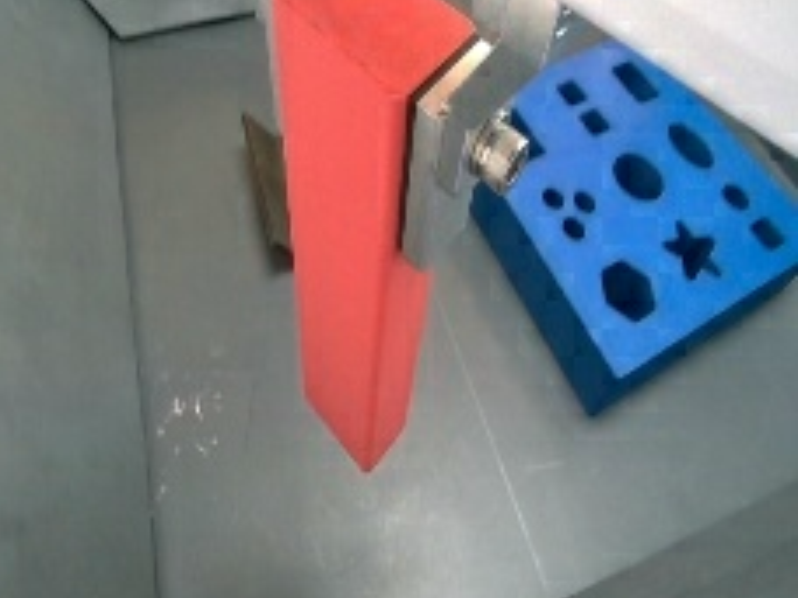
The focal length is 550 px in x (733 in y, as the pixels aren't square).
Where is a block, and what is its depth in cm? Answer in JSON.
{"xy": [638, 229], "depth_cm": 44.3}
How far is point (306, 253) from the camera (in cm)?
16.8
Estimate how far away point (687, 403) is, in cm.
43.2
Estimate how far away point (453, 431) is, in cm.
41.6
